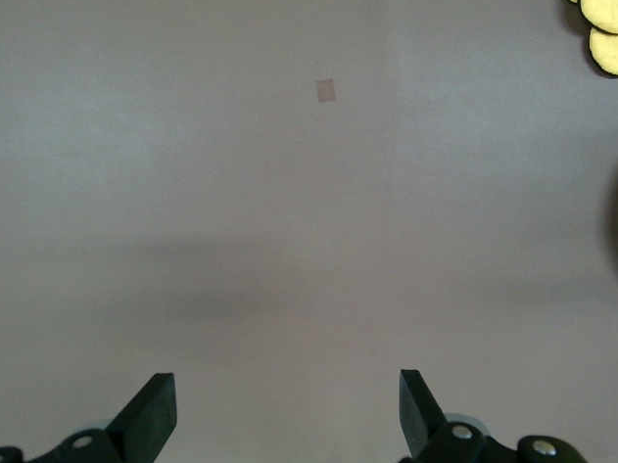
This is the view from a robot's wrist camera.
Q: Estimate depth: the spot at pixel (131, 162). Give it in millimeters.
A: I'd say 559mm.
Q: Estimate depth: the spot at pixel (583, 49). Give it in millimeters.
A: I'd say 499mm.
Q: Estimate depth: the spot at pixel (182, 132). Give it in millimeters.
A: I'd say 547mm.
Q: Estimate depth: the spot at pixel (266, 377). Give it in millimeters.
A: I'd say 602mm.
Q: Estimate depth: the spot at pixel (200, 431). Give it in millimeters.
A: I'd say 625mm.
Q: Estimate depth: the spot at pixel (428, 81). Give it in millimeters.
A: I'd say 517mm.
